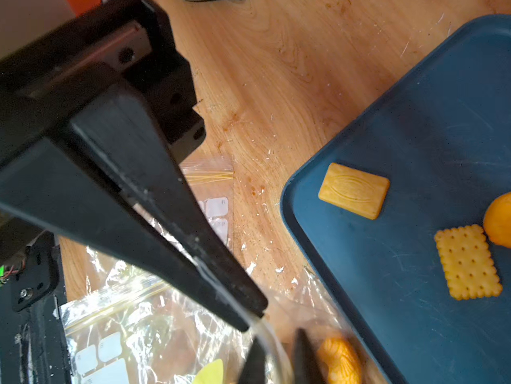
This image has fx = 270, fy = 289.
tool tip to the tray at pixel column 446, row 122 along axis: 18.1 cm
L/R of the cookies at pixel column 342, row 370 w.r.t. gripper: Right
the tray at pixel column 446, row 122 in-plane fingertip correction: 14.7 cm right, 3.0 cm up
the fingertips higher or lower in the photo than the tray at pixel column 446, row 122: Lower
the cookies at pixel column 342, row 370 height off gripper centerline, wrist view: 12.3 cm down
